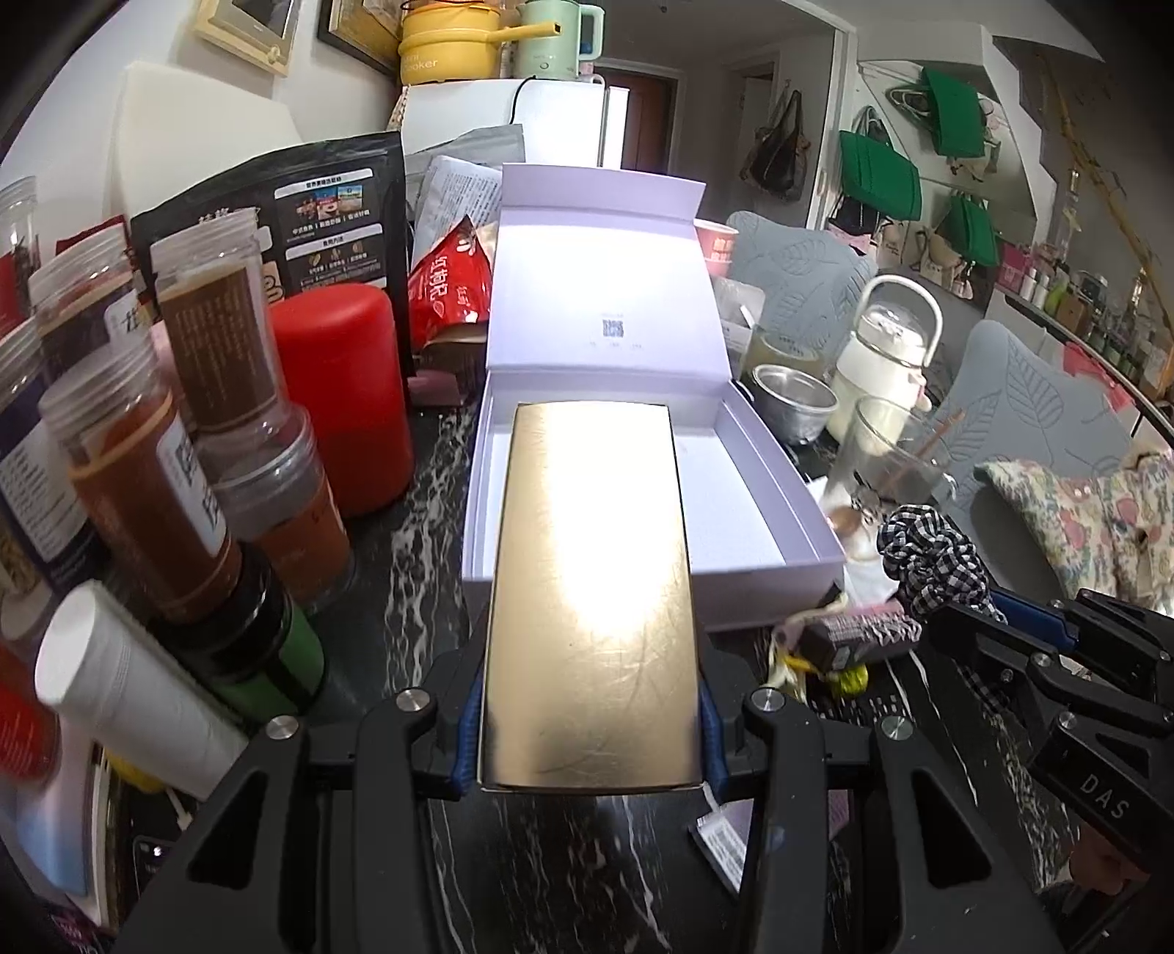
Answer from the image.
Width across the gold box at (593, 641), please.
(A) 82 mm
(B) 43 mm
(B) 43 mm

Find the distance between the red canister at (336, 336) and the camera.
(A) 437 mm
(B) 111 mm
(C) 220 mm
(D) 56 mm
(C) 220 mm

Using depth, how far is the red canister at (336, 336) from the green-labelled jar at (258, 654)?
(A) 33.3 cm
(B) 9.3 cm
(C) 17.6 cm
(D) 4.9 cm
(C) 17.6 cm

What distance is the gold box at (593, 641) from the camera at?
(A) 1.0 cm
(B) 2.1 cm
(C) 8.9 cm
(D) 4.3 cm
(C) 8.9 cm

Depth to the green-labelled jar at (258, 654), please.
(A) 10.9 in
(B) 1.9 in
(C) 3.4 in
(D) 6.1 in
(D) 6.1 in

